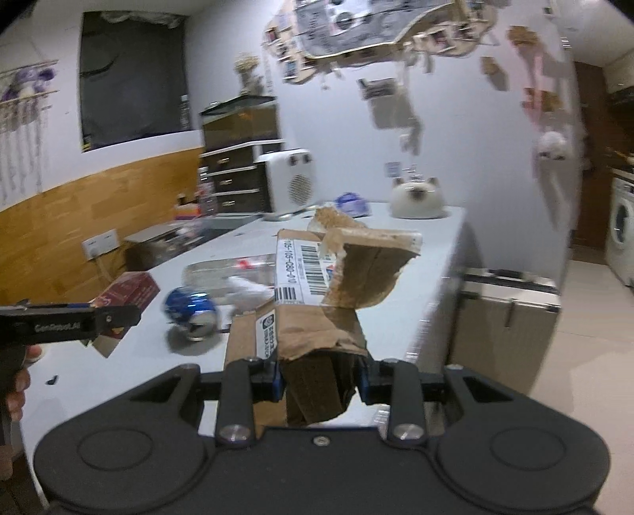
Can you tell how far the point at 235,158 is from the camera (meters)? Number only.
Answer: 1.075
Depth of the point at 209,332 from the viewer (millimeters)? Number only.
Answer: 392
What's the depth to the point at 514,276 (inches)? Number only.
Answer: 33.6
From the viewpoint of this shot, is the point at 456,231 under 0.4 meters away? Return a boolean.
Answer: False
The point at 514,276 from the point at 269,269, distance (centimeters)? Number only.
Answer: 82.6
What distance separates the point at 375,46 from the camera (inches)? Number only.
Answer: 31.6
